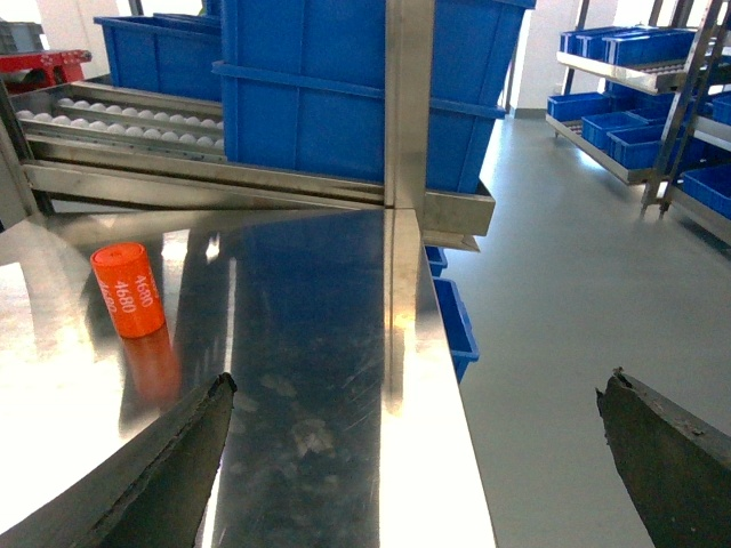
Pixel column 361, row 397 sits 0.386m from the camera.
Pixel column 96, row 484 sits 0.071m from the camera.
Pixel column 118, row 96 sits 1.129m from the camera.
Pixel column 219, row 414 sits 0.098m from the camera.
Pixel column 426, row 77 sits 0.646m from the camera.
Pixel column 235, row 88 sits 0.746m from the camera.
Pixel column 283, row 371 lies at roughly 0.415m from the camera.
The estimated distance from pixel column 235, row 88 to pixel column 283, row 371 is 0.540m.
